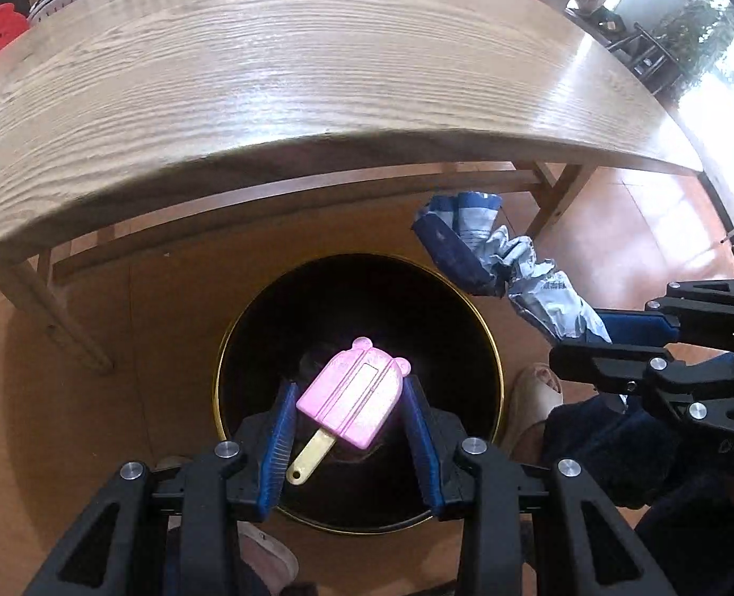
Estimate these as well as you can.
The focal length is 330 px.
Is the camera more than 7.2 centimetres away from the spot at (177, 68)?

yes

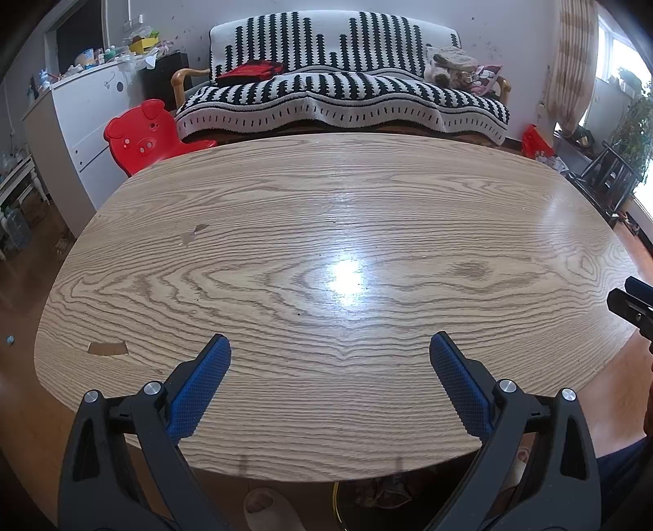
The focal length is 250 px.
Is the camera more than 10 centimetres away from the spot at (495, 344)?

yes

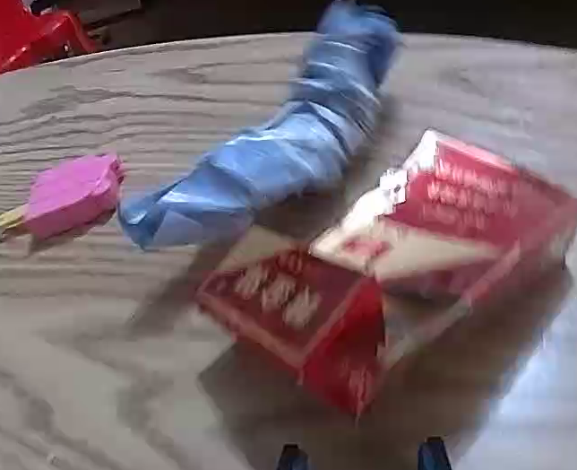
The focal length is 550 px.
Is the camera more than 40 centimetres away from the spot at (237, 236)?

no

